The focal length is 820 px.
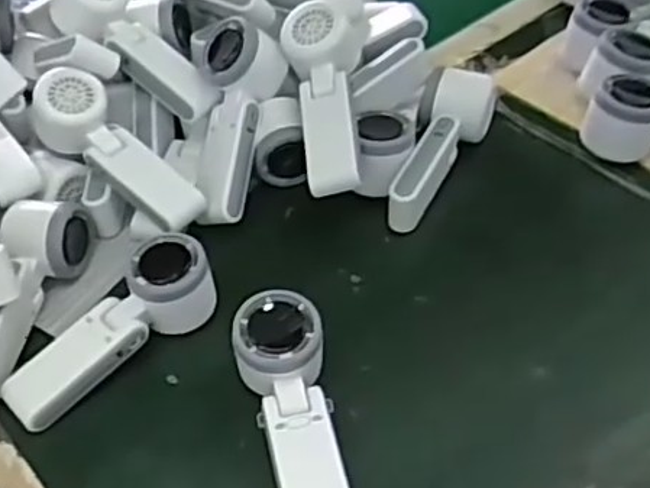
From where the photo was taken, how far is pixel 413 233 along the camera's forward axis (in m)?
0.654

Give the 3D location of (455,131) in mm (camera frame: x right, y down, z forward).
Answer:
(107, -93, 689)

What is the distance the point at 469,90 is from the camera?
2.276ft

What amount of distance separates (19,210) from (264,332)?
22.1cm

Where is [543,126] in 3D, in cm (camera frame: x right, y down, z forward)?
(19.5, -10.4, 75.4)

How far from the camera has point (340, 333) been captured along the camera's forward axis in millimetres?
591

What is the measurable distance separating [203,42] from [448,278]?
28.8cm

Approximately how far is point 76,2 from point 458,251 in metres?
0.371

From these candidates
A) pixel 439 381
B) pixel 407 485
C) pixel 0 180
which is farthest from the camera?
pixel 0 180

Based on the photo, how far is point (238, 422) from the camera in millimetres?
536

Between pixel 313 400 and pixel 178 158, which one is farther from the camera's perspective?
pixel 178 158

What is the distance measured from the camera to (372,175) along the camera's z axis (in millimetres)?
651

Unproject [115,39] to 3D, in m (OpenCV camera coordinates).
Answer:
(-0.176, -0.170, 0.682)

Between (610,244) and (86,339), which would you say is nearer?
(86,339)

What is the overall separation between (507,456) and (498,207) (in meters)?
0.220

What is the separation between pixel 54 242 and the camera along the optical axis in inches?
23.53

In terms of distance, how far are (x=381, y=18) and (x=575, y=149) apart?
205 mm

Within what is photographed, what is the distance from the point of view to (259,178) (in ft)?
2.260

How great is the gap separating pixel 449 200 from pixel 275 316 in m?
0.218

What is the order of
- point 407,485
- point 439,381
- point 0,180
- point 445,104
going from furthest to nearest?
point 445,104 > point 0,180 > point 439,381 > point 407,485

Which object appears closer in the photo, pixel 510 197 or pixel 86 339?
pixel 86 339

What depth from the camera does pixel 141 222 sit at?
644 mm

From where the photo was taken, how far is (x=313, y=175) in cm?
62.8
